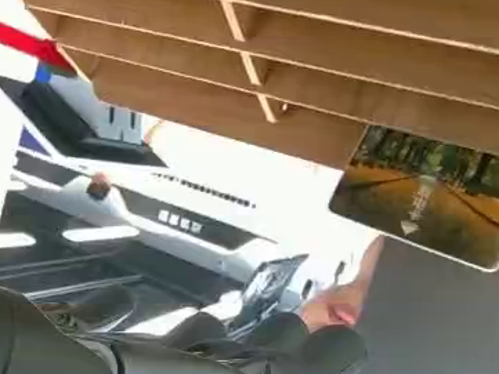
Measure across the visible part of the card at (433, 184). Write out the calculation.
Actual size ≈ 3.6 cm
Edges: (413, 243), (449, 143)
Size in pixels = √((449 - 413)² + (243 - 143)²) = 106 px
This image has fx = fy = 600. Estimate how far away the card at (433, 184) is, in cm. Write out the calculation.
Distance from the camera = focal length · actual size / size in pixels = 600 · 3.6 / 106 = 20.4 cm
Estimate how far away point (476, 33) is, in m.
0.148
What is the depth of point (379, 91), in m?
0.201
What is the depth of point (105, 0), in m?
0.226
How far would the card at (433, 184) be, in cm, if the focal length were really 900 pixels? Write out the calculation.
Distance from the camera = focal length · actual size / size in pixels = 900 · 3.6 / 106 = 30.6 cm
